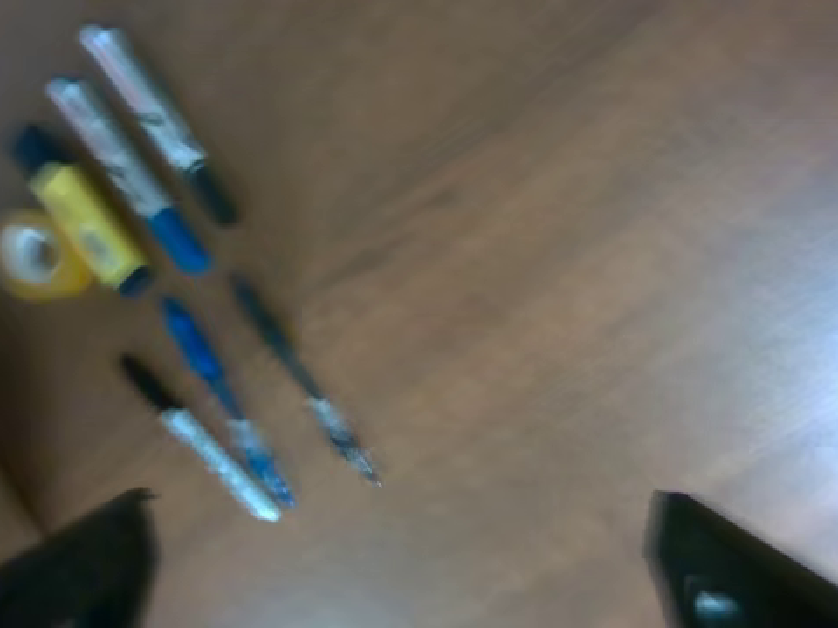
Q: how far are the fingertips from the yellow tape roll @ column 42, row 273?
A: 34.2 centimetres
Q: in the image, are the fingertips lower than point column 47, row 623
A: no
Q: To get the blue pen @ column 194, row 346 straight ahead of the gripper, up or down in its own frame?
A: down
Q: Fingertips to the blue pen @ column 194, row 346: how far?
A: 26.8 centimetres
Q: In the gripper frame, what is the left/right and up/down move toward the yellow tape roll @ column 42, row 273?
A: 22.7 centimetres left, 5.0 centimetres down
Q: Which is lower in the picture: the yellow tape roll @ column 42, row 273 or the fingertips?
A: the fingertips
